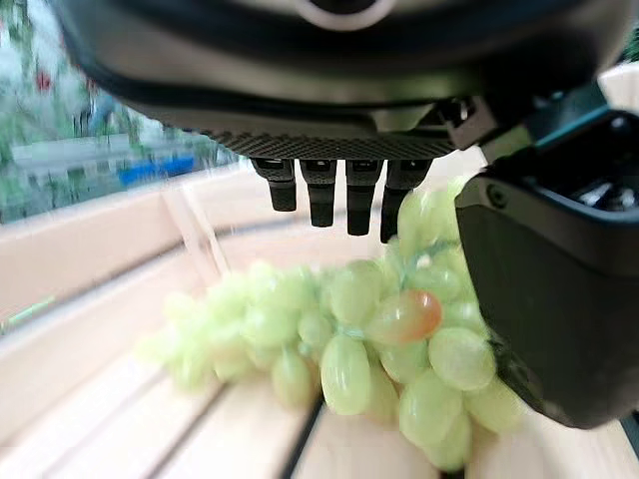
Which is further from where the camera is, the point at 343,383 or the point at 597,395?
the point at 343,383

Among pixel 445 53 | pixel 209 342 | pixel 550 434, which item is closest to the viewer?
pixel 445 53

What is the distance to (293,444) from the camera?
134mm

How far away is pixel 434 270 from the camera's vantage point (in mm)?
137

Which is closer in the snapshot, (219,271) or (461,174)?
(461,174)

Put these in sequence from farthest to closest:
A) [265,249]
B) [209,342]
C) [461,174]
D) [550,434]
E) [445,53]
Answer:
[265,249], [461,174], [209,342], [550,434], [445,53]

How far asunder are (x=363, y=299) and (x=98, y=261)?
251 mm

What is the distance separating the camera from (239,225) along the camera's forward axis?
335mm

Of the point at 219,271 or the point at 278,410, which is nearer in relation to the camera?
the point at 278,410

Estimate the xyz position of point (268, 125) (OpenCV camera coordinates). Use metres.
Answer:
(-0.014, -0.026, 0.063)

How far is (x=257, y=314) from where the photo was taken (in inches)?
6.15

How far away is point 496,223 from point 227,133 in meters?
0.061

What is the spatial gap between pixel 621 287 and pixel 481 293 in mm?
32

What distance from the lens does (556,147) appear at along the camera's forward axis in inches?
1.97

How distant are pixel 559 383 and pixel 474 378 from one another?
0.049m

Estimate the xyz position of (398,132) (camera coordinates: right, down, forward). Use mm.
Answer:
(15, -27, 69)

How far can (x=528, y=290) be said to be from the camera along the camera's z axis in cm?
6.2

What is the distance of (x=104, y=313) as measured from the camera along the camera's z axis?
24.8 centimetres

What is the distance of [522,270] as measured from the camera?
6.1 cm

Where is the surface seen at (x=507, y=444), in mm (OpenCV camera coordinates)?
(69, 77, 119)

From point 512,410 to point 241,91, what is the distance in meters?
0.140

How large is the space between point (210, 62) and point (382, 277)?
10.8 cm

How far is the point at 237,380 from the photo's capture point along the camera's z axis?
0.562ft
